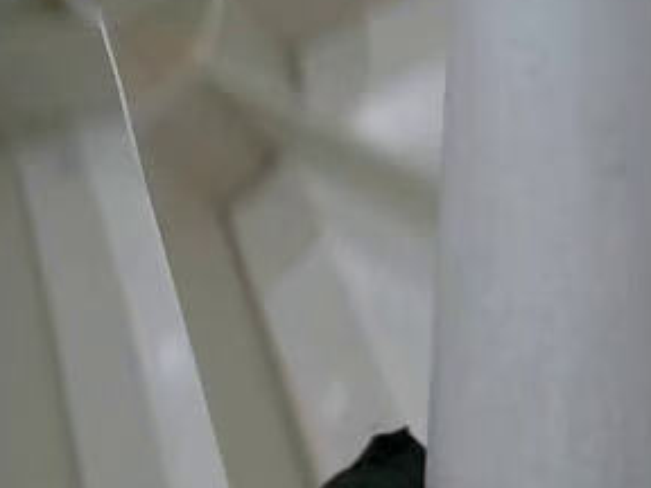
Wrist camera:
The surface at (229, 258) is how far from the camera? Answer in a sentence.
The surface at (229, 258) has a depth from the camera of 18 cm.
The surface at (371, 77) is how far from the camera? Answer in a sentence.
The surface at (371, 77) has a depth from the camera of 19 cm.
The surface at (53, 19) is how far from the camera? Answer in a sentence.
The surface at (53, 19) has a depth from the camera of 22 cm.
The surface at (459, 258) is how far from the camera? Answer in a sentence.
The surface at (459, 258) has a depth from the camera of 8 cm.
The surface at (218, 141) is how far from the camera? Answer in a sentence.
The surface at (218, 141) has a depth from the camera of 19 cm.
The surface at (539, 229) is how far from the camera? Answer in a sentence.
The surface at (539, 229) has a depth from the camera of 8 cm.
